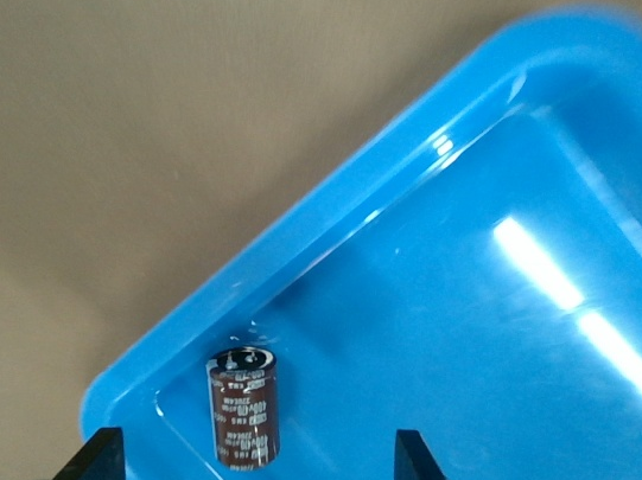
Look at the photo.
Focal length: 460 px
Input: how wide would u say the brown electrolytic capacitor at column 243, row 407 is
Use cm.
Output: 2.6 centimeters
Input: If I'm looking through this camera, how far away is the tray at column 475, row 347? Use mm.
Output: 189 millimeters
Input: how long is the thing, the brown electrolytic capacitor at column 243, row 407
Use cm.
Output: 4.9 centimeters
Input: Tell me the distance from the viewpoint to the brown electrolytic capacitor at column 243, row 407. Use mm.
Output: 178 millimeters
